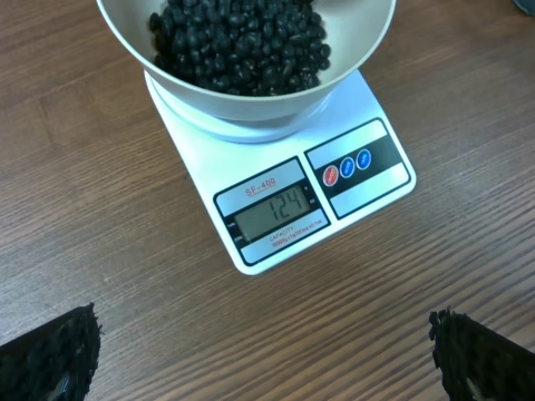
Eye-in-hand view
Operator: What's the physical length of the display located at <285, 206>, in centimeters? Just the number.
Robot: 4.9
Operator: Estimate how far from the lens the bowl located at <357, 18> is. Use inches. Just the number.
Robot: 9.3
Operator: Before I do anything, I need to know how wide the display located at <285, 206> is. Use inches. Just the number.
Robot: 0.8
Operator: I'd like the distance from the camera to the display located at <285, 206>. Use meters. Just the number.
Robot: 0.255
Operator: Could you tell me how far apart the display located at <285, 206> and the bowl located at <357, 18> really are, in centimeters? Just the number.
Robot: 13.3
